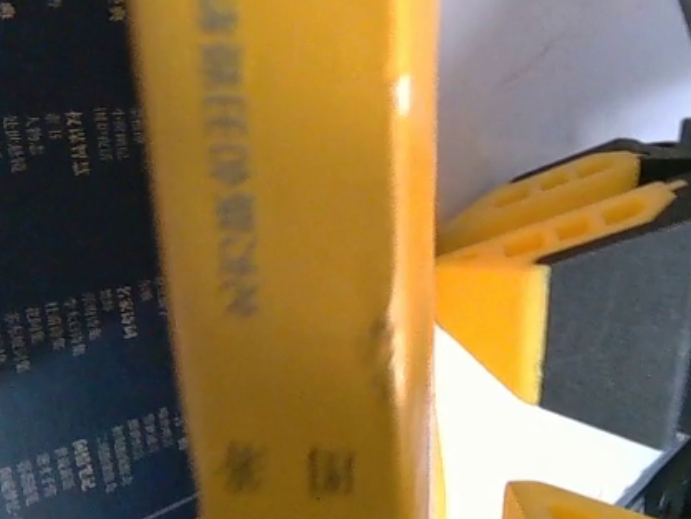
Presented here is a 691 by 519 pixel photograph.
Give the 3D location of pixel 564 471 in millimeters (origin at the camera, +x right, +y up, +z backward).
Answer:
(96, -93, -275)

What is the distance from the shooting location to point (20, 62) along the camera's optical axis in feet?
0.359

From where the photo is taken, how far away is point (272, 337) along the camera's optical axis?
0.042 metres

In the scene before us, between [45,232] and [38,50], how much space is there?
3.0cm

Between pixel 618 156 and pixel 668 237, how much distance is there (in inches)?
2.10

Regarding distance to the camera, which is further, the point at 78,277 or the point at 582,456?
the point at 582,456

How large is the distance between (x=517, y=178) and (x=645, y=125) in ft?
0.331

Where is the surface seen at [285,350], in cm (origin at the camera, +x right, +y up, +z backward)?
(-0.4, -0.6, -4.2)

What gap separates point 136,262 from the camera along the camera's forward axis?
0.419ft

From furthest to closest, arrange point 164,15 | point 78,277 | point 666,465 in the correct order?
1. point 666,465
2. point 78,277
3. point 164,15

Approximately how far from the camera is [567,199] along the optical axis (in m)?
0.168

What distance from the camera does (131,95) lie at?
0.121 meters

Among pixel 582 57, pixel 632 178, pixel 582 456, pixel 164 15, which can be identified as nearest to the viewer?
pixel 164 15

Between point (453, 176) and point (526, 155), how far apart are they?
1.41 inches

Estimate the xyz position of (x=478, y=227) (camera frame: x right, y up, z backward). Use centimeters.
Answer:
(3.6, 0.8, -17.4)

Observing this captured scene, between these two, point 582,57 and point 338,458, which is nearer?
point 338,458

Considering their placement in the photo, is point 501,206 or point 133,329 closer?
point 133,329

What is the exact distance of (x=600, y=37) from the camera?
0.734ft

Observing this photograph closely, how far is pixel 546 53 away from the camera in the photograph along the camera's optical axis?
206mm

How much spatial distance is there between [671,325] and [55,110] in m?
0.126

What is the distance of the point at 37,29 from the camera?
0.110 meters

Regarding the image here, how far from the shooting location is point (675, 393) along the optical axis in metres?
0.140

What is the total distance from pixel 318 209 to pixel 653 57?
0.256m
